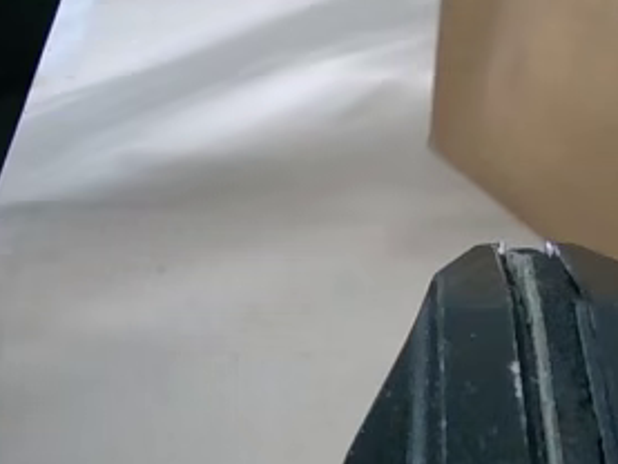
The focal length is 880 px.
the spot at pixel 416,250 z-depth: 30 cm
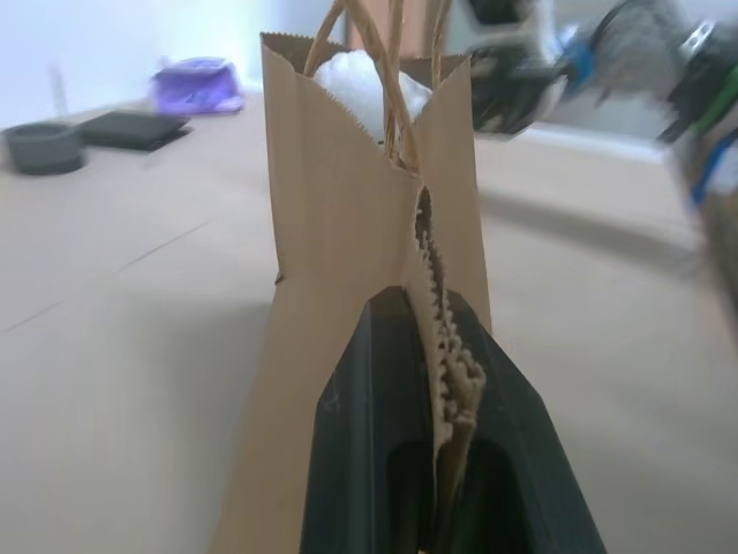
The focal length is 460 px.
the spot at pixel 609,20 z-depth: 33 cm
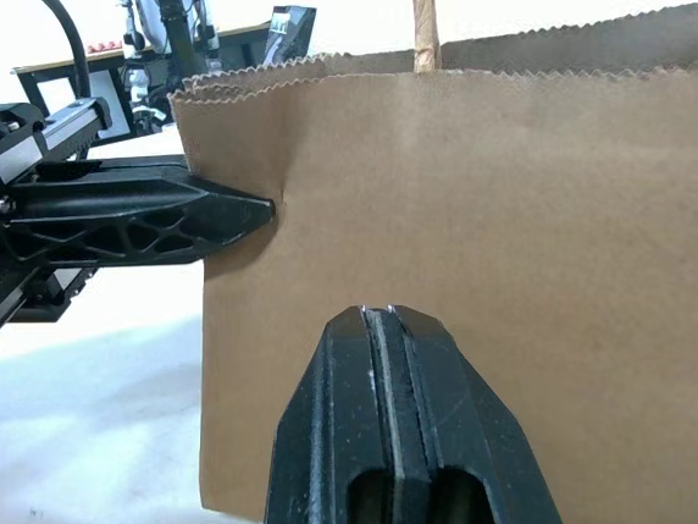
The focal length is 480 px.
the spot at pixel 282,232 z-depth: 13 cm
